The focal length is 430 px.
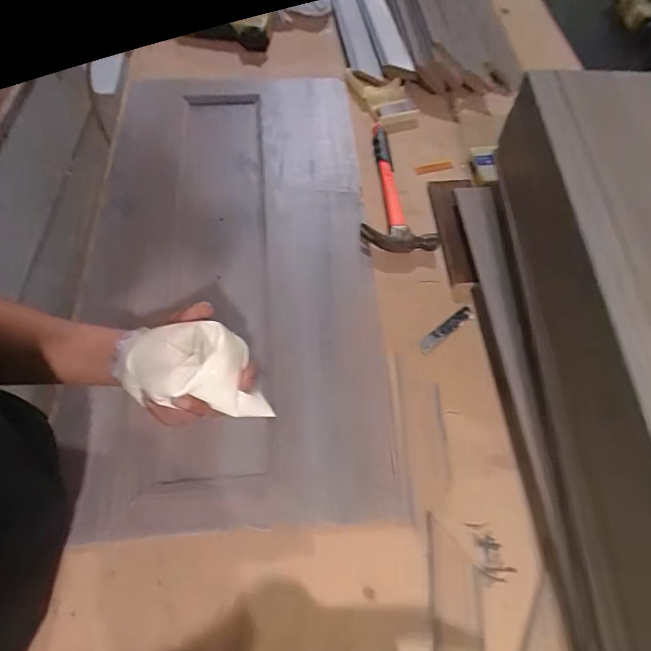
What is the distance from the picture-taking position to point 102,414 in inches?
18.27

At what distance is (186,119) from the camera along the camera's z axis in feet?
2.22

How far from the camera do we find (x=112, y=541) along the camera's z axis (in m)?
0.41

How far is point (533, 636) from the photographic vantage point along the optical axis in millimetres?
389

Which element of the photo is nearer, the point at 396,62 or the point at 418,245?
the point at 418,245

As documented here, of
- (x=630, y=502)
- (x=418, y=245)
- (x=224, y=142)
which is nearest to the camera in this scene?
(x=630, y=502)

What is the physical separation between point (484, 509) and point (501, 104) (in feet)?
2.21

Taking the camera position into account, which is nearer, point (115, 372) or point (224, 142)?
point (115, 372)

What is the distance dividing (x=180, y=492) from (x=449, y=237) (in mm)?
467

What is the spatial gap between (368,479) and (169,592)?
8.45 inches

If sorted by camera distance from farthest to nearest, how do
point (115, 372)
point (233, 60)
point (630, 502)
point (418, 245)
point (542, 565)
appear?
point (233, 60) > point (418, 245) > point (630, 502) > point (542, 565) > point (115, 372)

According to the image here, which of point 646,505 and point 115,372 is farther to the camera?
point 646,505

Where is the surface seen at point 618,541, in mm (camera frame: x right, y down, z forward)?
(321, 237, 469)

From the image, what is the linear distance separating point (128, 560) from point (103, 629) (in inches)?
2.18

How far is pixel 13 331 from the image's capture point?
0.39 m

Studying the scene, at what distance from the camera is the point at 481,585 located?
410 mm

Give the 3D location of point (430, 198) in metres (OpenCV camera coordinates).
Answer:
(0.157, -0.189, 0.638)

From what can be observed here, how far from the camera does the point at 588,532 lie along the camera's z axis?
494mm

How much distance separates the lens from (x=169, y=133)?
66.3cm

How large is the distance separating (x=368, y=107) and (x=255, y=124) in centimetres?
19.3

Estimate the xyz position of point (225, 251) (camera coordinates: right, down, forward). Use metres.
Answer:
(-0.133, -0.100, 0.573)

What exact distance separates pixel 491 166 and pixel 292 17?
0.47 metres

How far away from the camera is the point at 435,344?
0.53m
